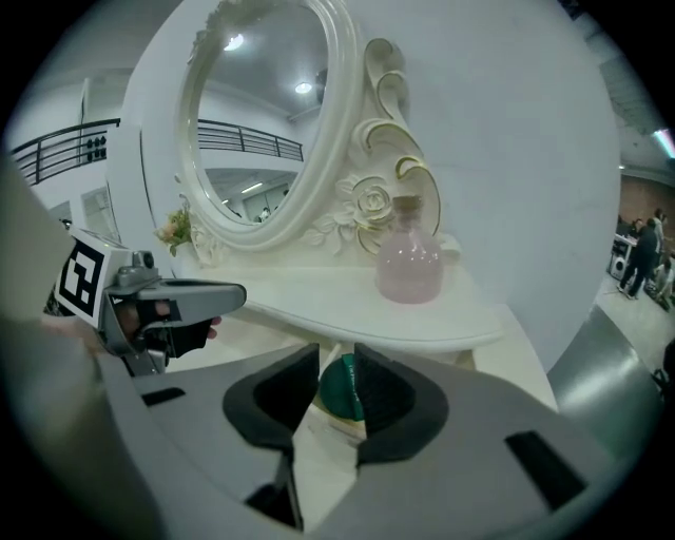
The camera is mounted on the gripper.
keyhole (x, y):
No keyhole in this image.
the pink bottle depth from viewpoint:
14.4 centimeters.
